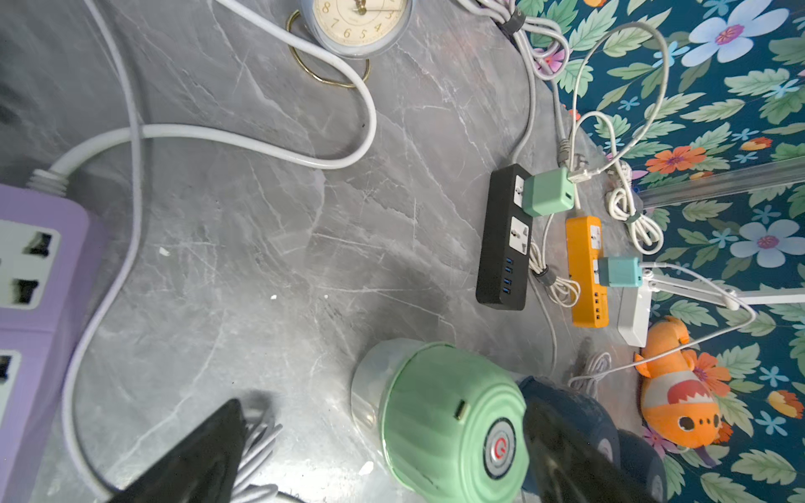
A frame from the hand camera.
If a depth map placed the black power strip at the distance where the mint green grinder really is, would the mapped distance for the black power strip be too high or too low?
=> too low
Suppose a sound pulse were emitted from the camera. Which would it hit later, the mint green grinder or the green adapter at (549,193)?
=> the green adapter
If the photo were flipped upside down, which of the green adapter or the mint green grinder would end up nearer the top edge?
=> the mint green grinder
